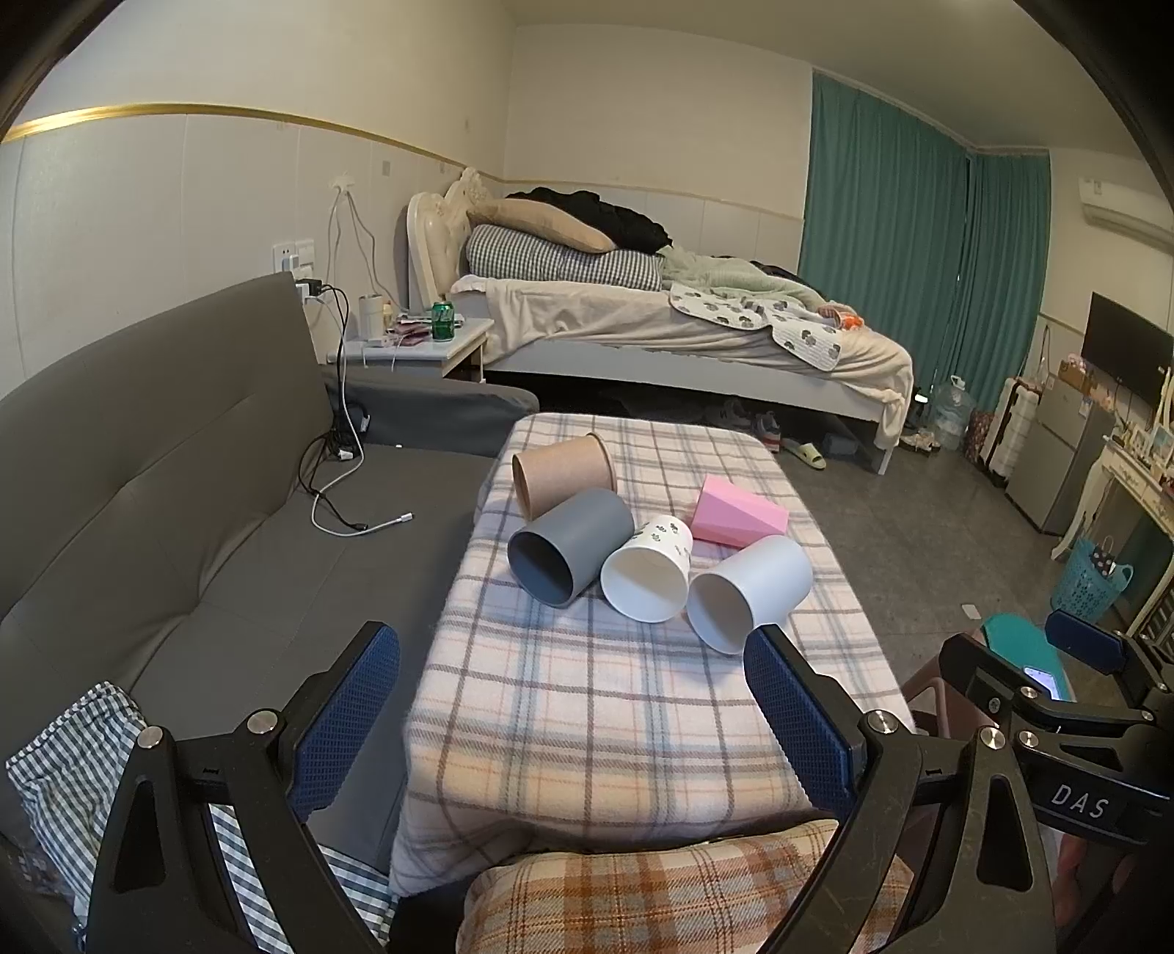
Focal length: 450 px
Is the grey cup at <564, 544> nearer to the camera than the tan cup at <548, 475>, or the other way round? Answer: The grey cup sits closer.
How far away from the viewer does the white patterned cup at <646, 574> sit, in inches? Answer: Roughly 13.9 in.
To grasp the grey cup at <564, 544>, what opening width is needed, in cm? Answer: It's about 6.5 cm across.
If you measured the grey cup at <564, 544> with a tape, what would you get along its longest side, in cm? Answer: Estimated 11.6 cm.
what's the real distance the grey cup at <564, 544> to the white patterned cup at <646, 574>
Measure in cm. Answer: Just about 7.0 cm.
